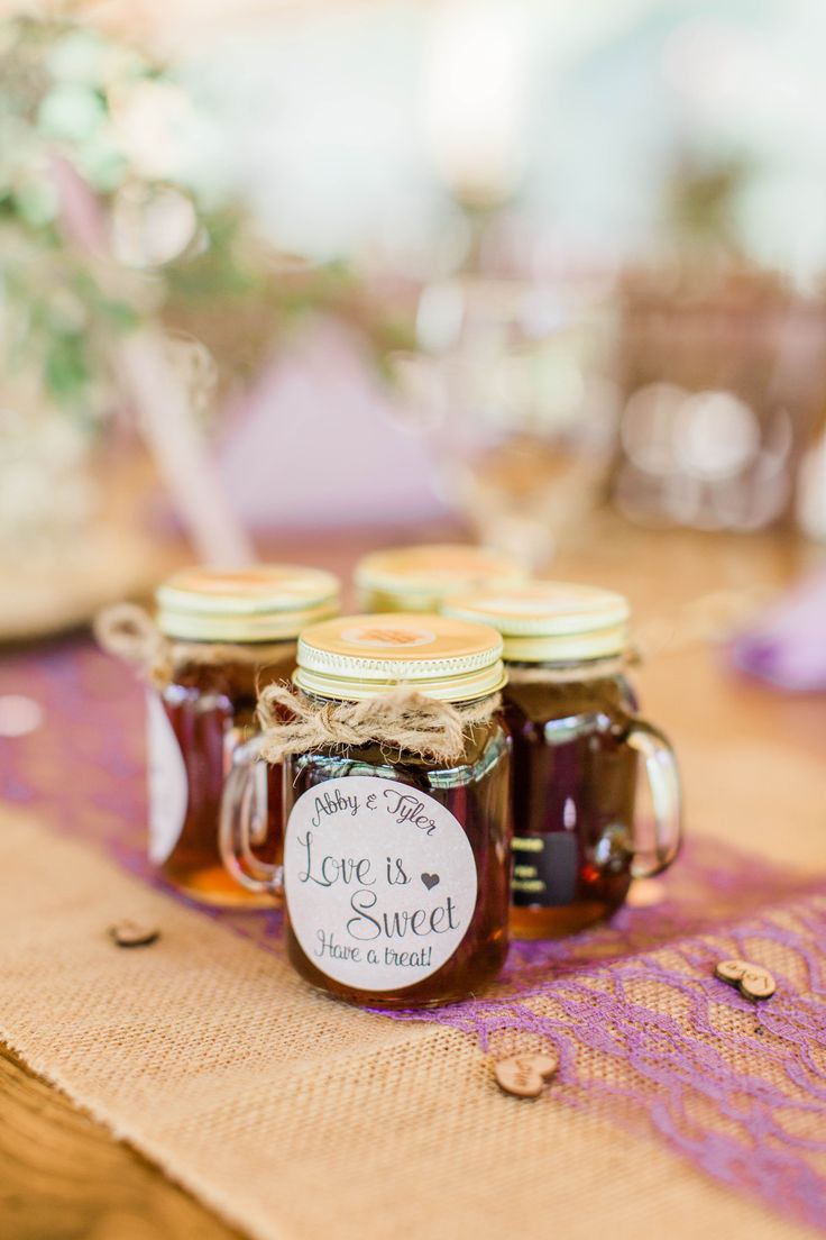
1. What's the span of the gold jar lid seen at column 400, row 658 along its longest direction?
Roughly 4.7 cm at its longest.
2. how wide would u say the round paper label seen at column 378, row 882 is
Around 5.0 cm across.
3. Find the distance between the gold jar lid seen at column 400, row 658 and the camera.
I'd estimate 44.1 cm.
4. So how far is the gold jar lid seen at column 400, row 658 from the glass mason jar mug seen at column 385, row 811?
The distance is about 3.5 cm.
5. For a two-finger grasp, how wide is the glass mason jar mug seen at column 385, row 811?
My estimate is 6.6 cm.
